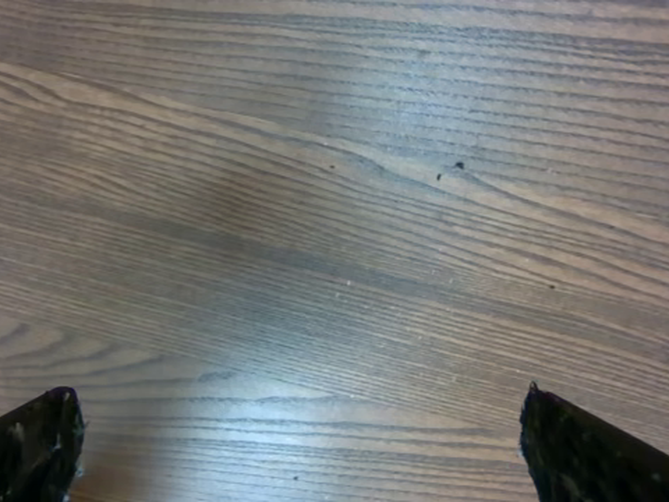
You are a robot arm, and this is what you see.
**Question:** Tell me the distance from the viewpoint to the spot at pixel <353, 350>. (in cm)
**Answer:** Approximately 30.3cm.

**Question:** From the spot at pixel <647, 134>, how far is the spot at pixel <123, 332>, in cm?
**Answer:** About 35.1cm, straight-line.

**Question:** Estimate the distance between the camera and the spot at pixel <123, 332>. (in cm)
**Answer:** Looks like 29.5cm.

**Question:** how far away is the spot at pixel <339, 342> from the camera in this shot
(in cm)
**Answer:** The depth is 30.2cm.

